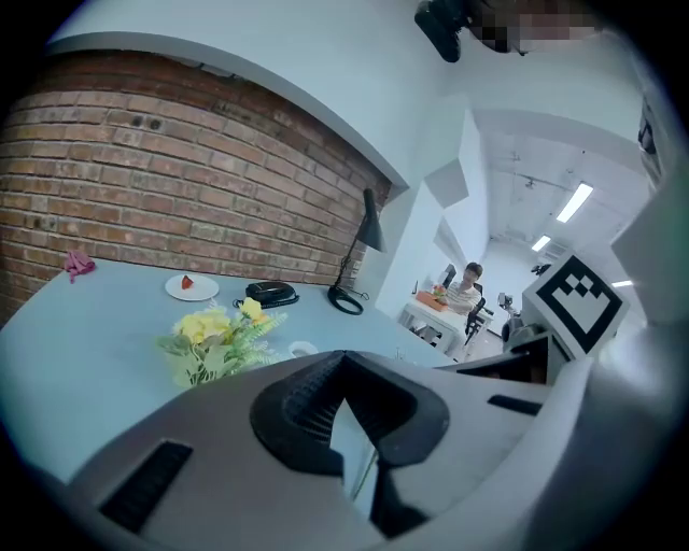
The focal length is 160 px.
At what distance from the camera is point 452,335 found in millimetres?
912

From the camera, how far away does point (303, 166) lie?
1.829 feet

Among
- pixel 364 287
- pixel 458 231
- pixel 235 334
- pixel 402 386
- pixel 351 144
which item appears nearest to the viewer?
pixel 402 386

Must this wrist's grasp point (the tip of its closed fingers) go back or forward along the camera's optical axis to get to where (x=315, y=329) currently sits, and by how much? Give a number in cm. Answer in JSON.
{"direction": "forward", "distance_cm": 33.8}

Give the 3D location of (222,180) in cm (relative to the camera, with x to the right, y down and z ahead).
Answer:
(-39.1, -30.0, 41.1)

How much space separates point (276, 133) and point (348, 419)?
32.03 inches

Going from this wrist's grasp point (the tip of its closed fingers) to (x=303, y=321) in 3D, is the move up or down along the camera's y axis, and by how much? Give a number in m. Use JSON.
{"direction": "down", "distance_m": 0.092}

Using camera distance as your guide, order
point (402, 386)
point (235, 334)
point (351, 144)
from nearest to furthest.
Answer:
point (402, 386) < point (235, 334) < point (351, 144)

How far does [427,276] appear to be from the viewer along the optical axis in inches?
71.08

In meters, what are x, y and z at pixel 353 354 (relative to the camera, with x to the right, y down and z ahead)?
(0.007, 0.055, 0.101)

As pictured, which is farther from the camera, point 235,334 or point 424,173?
point 424,173

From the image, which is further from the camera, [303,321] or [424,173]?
[424,173]

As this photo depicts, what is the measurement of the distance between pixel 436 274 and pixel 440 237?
591 millimetres

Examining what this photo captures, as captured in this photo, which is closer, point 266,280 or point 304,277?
point 266,280

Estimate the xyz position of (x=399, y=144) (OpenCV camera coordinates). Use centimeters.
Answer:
(27.2, -61.6, 63.7)

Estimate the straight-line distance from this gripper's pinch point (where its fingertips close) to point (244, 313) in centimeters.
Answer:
21.1

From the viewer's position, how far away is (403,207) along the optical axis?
818 mm

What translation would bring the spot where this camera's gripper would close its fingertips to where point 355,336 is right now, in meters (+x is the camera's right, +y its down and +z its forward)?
(0.031, 0.147, 0.380)

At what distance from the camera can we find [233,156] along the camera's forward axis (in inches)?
15.73

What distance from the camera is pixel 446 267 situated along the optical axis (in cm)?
222.9

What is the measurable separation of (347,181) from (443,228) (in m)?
1.161

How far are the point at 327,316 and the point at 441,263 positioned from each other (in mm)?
2041

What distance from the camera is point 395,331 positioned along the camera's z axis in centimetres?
61.4

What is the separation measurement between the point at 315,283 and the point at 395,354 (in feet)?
1.675

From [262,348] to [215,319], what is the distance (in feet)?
0.279

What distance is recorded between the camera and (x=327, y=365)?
89 mm

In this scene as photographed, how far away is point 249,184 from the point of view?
0.471m
